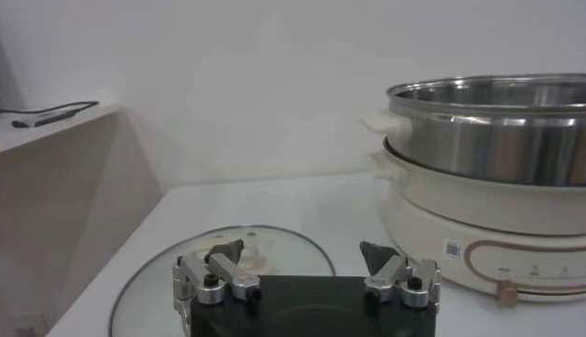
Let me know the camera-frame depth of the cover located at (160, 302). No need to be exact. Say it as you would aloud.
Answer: thirty-nine centimetres
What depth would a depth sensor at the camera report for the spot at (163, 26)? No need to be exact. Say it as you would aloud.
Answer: sixty-three centimetres
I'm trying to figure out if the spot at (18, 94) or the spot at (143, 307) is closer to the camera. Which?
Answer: the spot at (143, 307)
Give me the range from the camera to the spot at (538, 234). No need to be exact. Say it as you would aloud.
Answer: thirty-one centimetres
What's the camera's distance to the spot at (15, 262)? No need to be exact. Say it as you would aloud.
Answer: eighty-one centimetres
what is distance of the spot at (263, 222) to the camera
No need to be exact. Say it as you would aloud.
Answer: fifty-five centimetres
